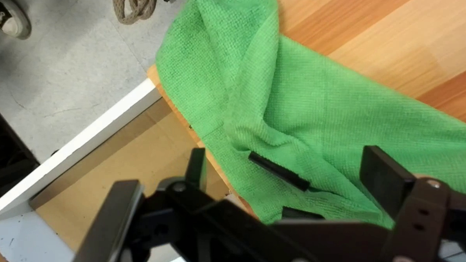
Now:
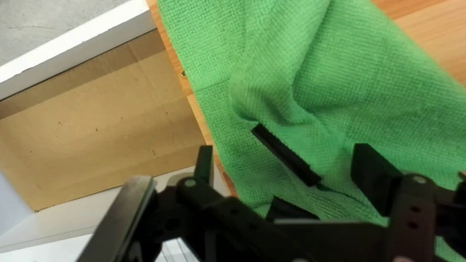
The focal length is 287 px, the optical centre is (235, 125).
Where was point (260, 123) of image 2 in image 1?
[252, 151]
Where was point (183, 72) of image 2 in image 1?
[190, 126]
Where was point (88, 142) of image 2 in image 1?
hidden
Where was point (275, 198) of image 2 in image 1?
[283, 207]
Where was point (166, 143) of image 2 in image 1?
hidden
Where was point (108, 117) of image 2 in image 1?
[141, 173]
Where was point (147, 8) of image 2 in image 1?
[154, 86]
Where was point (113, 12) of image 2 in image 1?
[130, 94]
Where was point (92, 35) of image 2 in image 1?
[118, 114]
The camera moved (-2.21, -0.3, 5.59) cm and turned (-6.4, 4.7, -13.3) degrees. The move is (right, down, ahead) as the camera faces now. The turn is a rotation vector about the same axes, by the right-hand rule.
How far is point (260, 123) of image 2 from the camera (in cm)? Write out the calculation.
Same point in image 1: (252, 151)
Lens distortion: small
Corrected for the turn = (252, 151) rotated by (6.4, -4.7, 13.3) degrees = (226, 120)
Parallax in x = 226 - 260 = -34 px
Pixels from centre = 226 - 235 = -9 px
Depth = (focal length · move right - pixels from centre · move ahead) / parallax = (287 · (-2.21) - (-9) · 5.59) / (-34) = (-634.27 - (-50.31)) / (-34) = -583.96 / (-34) = 17.2 cm
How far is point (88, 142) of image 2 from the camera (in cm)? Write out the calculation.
Same point in image 1: hidden, so can't triangulate
Estimated depth ≈ 35.1 cm
